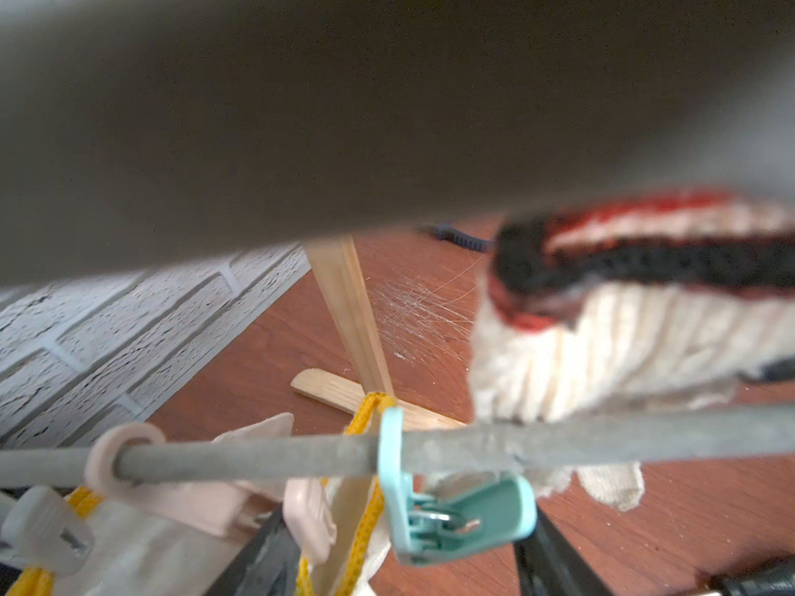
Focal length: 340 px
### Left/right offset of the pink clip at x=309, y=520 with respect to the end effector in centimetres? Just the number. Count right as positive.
-2.5

